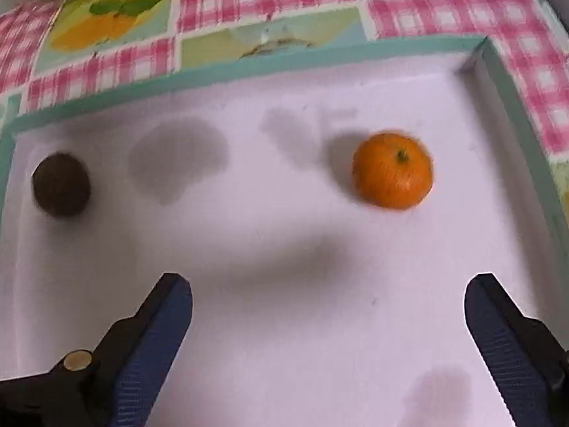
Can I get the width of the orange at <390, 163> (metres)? 0.033 meters
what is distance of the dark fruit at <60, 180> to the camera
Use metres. 0.162 meters
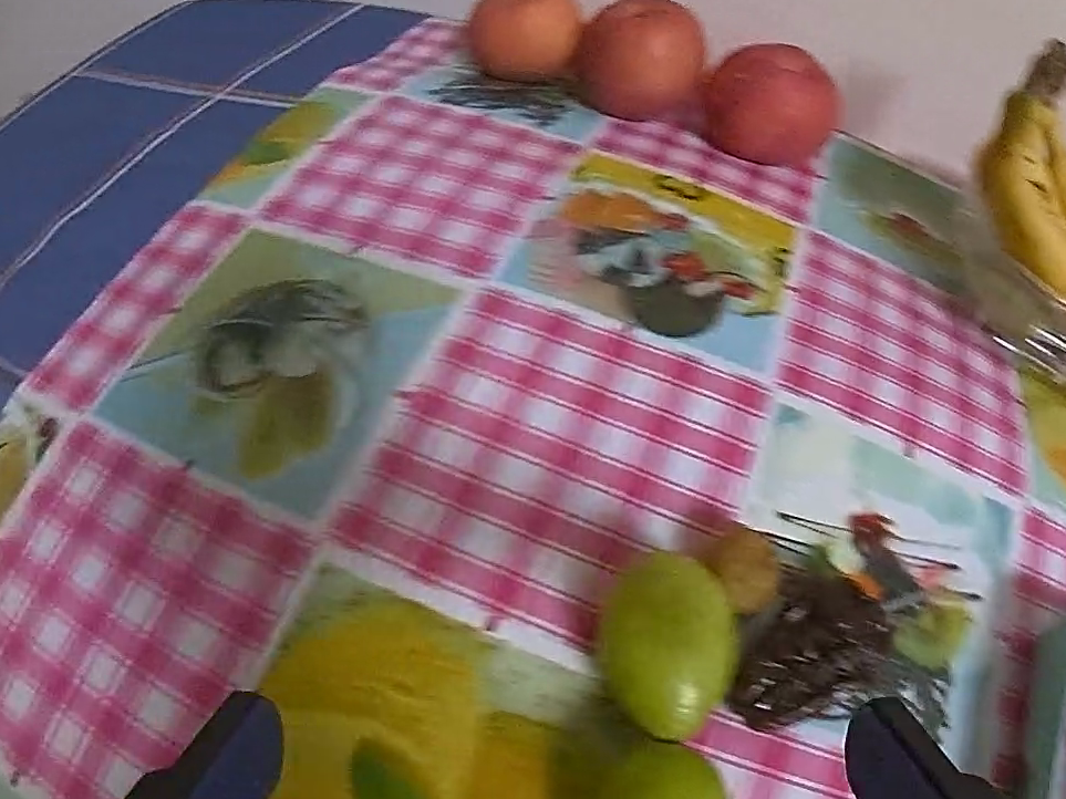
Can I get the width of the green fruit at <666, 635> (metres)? 0.039 meters
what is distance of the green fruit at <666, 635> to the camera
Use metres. 0.167 meters
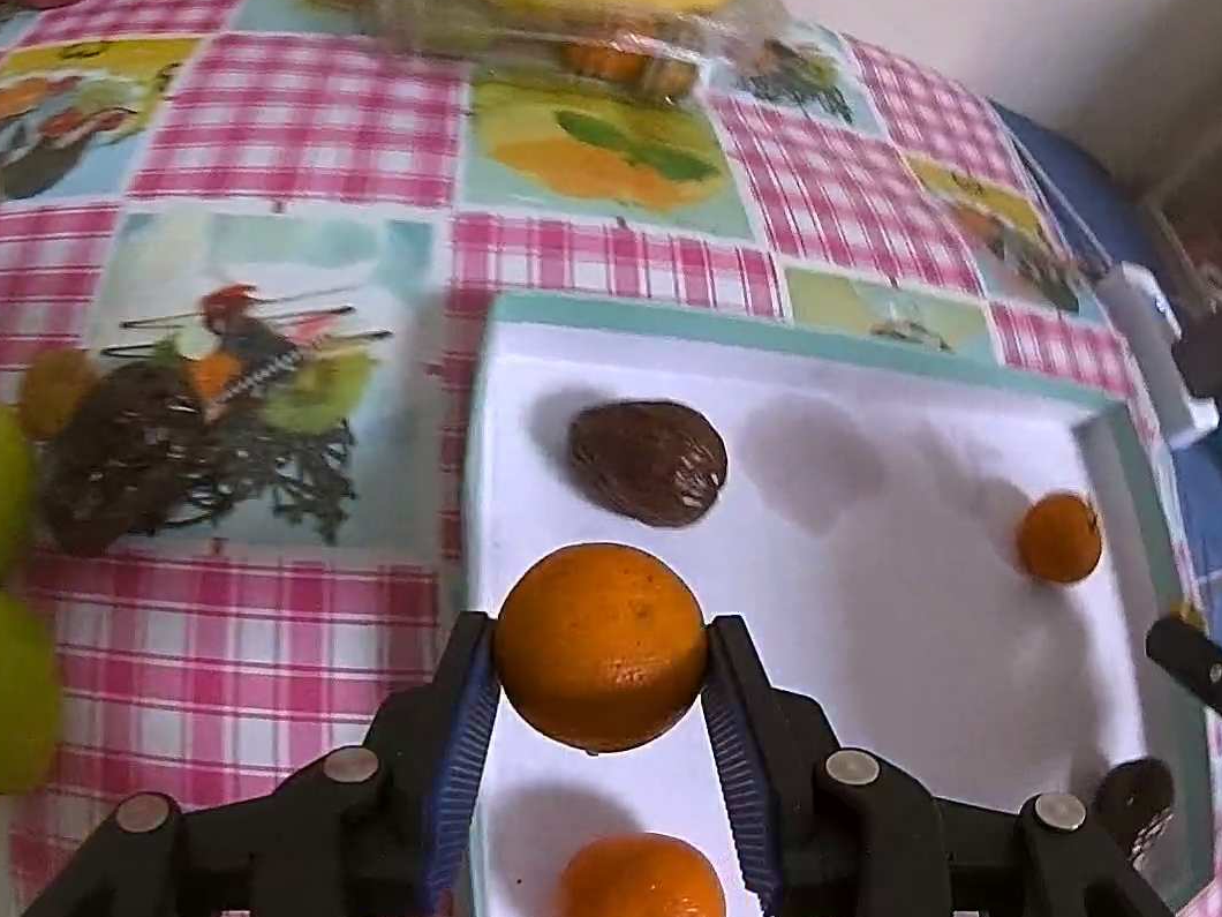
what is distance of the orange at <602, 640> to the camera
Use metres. 0.098 meters
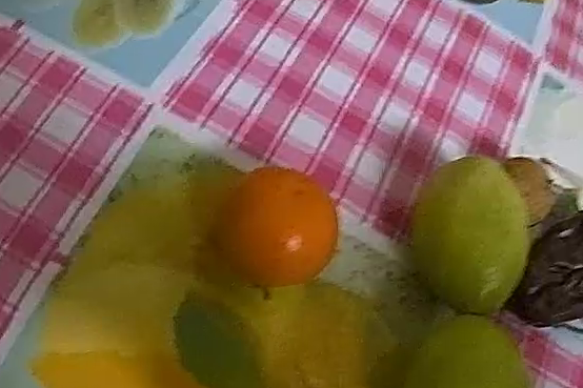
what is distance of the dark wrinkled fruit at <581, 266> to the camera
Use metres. 0.204 meters
